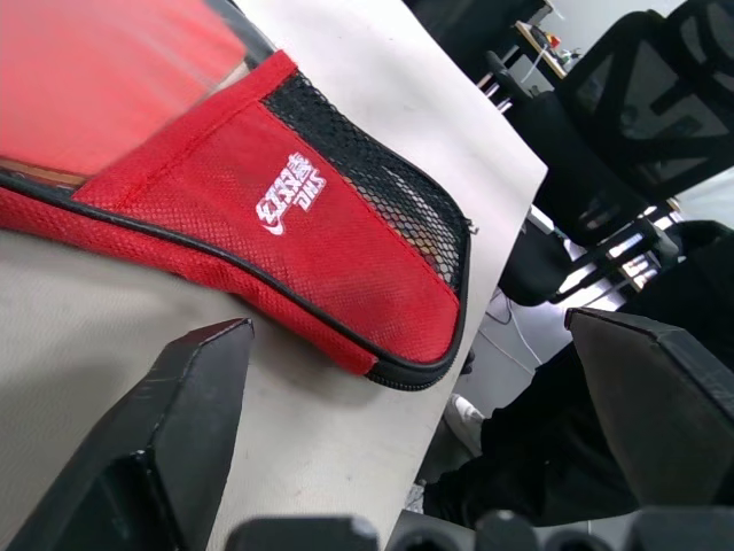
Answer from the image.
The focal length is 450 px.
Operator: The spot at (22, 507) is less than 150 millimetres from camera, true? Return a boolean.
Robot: true
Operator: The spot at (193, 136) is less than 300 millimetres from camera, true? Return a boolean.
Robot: true
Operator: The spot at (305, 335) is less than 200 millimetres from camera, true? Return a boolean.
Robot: true
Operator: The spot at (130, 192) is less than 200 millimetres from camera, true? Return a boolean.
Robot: true
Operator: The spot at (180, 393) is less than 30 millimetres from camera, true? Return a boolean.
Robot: false
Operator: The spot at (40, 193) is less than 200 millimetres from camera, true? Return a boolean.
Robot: true
